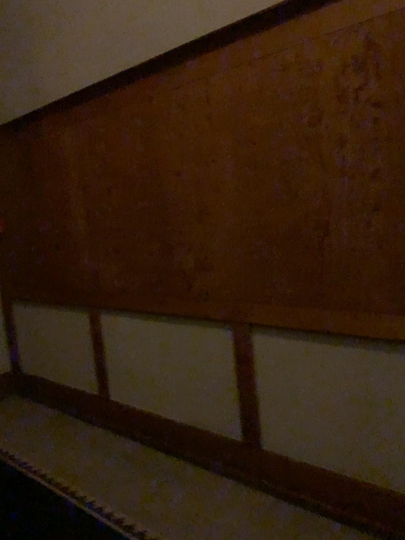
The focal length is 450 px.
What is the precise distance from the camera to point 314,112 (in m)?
1.85

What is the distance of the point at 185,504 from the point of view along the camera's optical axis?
2252mm

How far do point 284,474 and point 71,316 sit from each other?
1887 millimetres

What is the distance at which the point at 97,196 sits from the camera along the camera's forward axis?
2885 millimetres

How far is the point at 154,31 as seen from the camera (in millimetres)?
2410

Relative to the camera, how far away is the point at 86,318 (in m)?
3.21

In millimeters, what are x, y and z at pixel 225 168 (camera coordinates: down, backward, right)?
(-462, -2193, 117)

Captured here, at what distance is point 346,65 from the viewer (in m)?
1.74

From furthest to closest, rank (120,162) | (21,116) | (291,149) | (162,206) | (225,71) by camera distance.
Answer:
(21,116), (120,162), (162,206), (225,71), (291,149)

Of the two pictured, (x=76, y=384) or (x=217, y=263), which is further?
(x=76, y=384)

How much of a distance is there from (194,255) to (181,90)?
0.85 m

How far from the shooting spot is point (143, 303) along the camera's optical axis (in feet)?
9.07

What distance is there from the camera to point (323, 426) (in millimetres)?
2076

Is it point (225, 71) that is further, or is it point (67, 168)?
point (67, 168)

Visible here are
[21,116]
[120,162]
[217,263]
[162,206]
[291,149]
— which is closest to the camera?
[291,149]

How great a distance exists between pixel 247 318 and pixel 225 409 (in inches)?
22.3

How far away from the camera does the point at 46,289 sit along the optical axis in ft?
11.5

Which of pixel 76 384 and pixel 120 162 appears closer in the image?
pixel 120 162

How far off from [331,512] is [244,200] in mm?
1482

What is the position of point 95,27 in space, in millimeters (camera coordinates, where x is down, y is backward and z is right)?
(-1422, -2719, -641)

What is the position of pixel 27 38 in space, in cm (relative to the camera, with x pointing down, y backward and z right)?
(-161, -321, -124)

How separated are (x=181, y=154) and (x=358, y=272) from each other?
3.60 ft

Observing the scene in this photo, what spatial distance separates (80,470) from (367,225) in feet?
6.92
